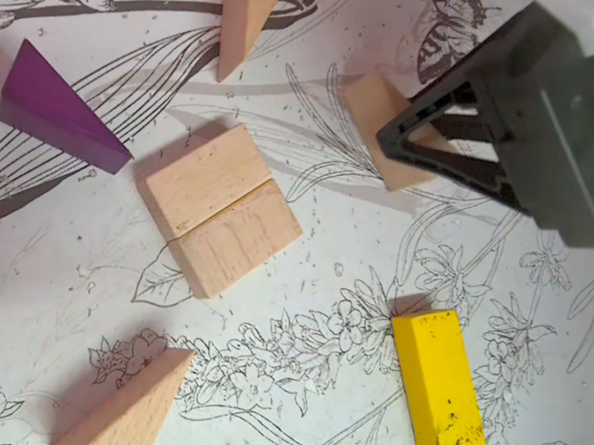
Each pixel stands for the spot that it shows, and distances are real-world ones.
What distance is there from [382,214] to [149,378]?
163 millimetres

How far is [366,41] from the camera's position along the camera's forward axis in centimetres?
33.5

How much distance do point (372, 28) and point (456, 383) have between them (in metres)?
0.191

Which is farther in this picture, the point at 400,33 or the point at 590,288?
the point at 590,288

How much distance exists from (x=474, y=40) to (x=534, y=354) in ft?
0.601

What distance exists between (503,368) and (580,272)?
0.294 feet

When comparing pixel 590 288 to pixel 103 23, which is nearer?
pixel 103 23

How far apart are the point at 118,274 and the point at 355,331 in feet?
0.424

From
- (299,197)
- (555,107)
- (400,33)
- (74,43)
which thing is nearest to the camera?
(555,107)

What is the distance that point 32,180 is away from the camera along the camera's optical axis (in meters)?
0.209

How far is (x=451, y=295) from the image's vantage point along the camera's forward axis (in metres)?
0.334

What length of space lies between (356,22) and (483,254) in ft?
0.481

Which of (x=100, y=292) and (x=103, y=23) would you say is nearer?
(x=100, y=292)

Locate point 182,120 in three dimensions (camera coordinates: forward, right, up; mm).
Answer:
(257, -57, 48)

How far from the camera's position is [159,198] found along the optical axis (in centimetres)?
22.8

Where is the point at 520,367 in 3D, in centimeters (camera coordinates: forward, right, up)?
(35.3, 11.7, -7.7)

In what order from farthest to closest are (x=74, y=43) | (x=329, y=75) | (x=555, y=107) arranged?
1. (x=329, y=75)
2. (x=74, y=43)
3. (x=555, y=107)

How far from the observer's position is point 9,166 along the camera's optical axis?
0.204 meters

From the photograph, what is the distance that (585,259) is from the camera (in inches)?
15.77

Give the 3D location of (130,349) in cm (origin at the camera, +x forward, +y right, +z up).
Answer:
(22.2, -7.3, -5.3)

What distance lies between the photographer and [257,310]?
26.3 centimetres

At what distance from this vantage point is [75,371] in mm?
207

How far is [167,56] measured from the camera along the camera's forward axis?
0.258 metres
